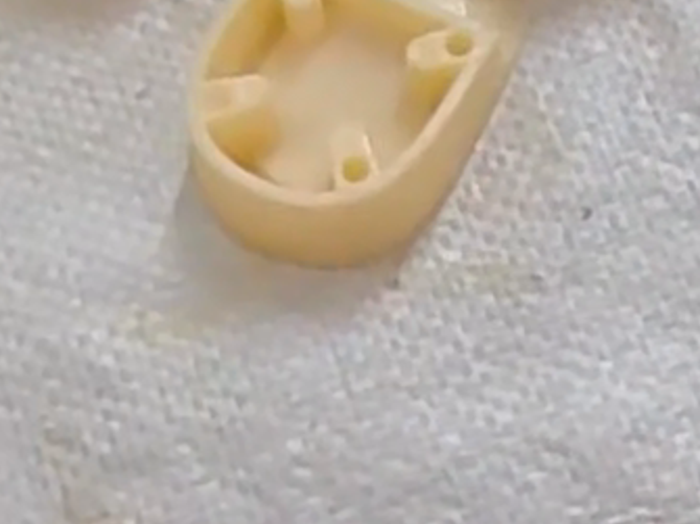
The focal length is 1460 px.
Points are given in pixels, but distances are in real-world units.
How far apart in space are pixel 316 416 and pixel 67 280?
0.05m

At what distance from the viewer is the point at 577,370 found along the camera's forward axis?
0.26 meters

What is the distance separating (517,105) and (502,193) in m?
0.02

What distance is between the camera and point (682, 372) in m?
0.25

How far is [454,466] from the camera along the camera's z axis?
0.25 meters

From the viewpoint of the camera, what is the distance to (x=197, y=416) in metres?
0.26

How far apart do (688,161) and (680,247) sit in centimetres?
1.6

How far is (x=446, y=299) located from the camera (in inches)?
10.30

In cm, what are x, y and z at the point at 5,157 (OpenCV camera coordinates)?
(-6.2, -2.0, 28.3)

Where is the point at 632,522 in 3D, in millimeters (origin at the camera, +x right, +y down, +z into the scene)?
(48, 45, 247)

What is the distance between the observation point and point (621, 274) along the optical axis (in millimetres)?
258

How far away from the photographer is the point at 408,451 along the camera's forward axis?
0.26 meters

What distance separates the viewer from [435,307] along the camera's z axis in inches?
10.31

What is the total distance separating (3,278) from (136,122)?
0.04 meters

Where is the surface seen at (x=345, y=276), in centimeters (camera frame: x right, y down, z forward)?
(0.0, 0.3, 26.5)

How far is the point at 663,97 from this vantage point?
265 millimetres

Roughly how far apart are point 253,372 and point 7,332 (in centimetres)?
4.5
